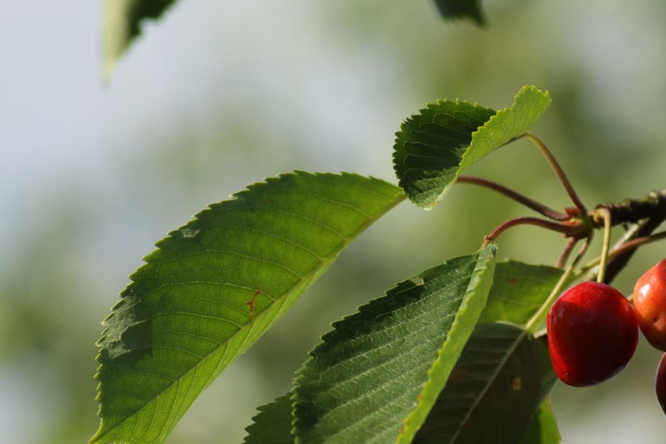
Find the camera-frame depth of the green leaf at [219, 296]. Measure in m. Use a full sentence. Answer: The green leaf at [219, 296] sits 0.25 m from the camera.
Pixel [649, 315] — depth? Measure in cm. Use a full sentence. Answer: Pixel [649, 315] sits 24 cm from the camera.
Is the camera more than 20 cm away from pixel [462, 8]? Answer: yes
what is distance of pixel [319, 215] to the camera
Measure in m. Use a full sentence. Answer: The depth of pixel [319, 215] is 0.26 m.
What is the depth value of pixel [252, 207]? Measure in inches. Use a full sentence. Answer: The range from the camera to pixel [252, 207] is 10 in.
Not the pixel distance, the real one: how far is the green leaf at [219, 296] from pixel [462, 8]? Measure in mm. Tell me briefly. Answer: Straight-line distance, the green leaf at [219, 296] to pixel [462, 8]: 129 mm.
